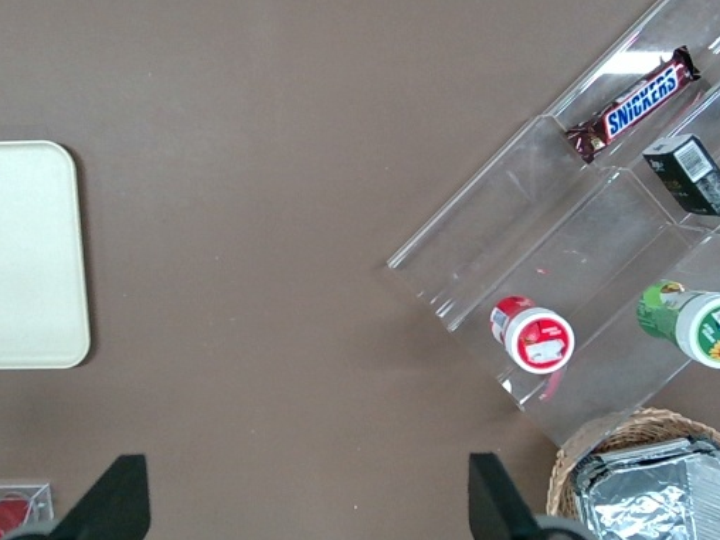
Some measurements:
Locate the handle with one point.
The camera can't see the handle from here.
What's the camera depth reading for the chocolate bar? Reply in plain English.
0.523 m or so.
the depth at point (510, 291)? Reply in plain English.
0.607 m, roughly.
